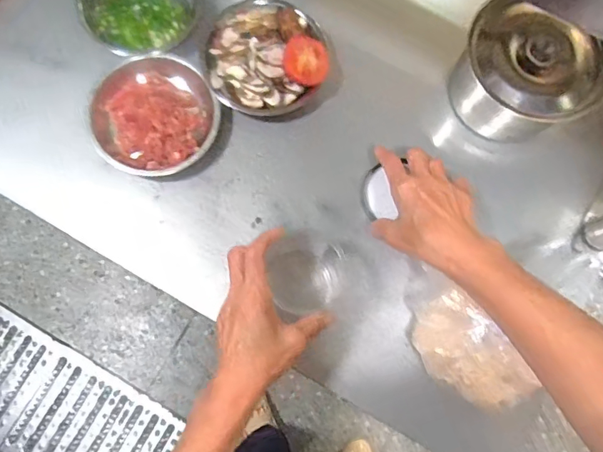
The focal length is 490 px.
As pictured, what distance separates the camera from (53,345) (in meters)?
1.265

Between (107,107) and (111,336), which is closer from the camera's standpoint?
(107,107)

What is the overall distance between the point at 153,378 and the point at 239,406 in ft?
3.205

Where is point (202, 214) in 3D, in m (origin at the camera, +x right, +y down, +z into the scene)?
(-0.117, -0.014, 0.573)

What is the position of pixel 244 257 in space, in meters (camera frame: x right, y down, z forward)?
(-0.055, 0.030, 0.465)

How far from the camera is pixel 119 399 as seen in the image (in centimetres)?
125.4

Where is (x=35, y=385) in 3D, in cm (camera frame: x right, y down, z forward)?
(-68.9, 41.3, 123.7)

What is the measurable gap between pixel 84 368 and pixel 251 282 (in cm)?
102.7

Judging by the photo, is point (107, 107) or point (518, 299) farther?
point (107, 107)

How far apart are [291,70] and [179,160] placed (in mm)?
163

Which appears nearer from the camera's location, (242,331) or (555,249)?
(242,331)

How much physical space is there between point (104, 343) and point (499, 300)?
1131mm

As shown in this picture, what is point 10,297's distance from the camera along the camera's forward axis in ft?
4.184

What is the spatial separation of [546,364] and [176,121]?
1.470ft

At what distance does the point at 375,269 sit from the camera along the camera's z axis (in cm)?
56.6

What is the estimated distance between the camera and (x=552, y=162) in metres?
0.596

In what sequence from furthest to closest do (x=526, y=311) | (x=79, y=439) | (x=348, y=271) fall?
(x=79, y=439)
(x=348, y=271)
(x=526, y=311)

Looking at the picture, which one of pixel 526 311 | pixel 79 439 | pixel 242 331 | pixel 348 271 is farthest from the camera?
pixel 79 439

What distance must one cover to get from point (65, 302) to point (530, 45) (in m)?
1.220

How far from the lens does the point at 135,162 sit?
56.4cm

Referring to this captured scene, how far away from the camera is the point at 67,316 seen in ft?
4.197

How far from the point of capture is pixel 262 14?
601 millimetres

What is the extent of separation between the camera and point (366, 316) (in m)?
0.557
